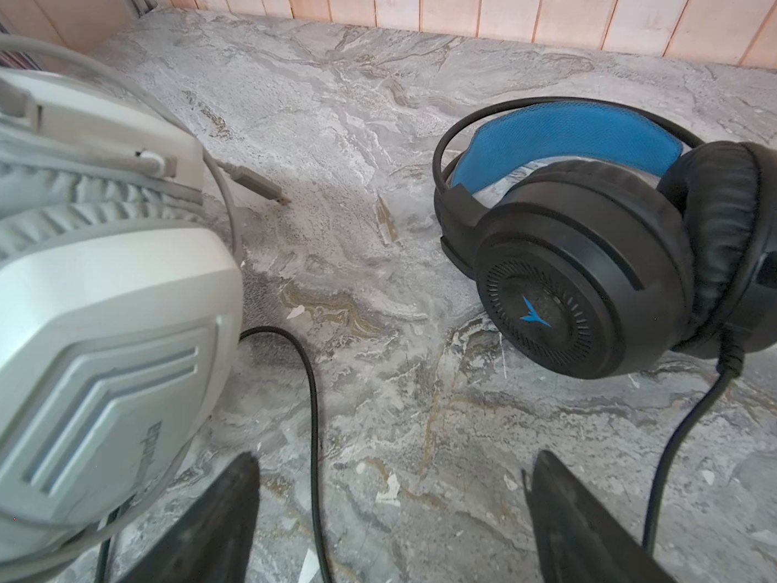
### If a push sent the black headphones near <617, 269> sliding away from the white headphones near <64, 328>, which direction would it head from the camera's viewpoint, right or left?
right

### From the camera's view, to sweep the black headphones near <617, 269> away from the gripper, do you sweep to the right?
yes

### To blur out the white headphones near <64, 328> for privacy, which half of the image should I blur, right or left?
left

